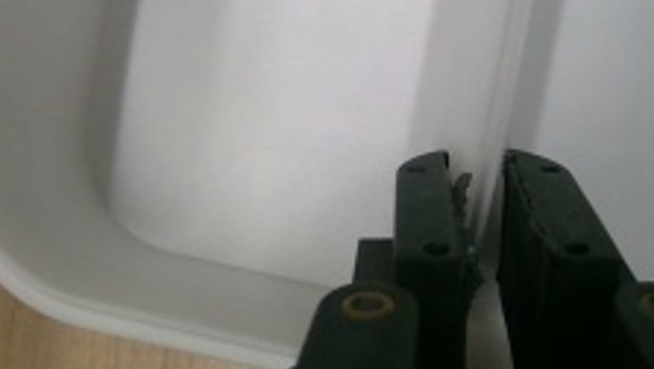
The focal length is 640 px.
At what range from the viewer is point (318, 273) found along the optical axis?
4.07 inches

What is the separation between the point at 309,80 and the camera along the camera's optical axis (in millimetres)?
116

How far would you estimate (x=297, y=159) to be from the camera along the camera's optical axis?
118 millimetres

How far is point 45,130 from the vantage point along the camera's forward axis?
0.113 meters

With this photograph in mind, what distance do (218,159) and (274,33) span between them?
0.025 m

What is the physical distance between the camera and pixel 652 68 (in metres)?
0.089

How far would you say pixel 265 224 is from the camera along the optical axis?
0.120 metres

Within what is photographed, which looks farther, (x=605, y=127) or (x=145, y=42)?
(x=145, y=42)

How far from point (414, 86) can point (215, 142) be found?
3.9cm

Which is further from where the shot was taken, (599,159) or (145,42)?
(145,42)

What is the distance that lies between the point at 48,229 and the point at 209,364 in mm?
33

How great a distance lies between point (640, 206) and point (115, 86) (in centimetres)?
9.4

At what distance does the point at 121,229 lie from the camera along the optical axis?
0.124 metres

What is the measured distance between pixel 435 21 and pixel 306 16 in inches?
0.94

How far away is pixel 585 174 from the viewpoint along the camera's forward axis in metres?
0.093

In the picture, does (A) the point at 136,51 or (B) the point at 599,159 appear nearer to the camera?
(B) the point at 599,159

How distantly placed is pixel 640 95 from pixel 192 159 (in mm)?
79

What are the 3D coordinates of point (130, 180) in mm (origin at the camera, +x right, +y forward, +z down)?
(-36, 124, -1)

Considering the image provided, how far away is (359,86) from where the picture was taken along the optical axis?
0.115 meters

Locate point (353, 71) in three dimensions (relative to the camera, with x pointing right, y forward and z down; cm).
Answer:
(0.5, 11.4, -2.0)

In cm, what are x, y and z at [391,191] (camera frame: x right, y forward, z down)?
(1.1, 10.5, 0.1)
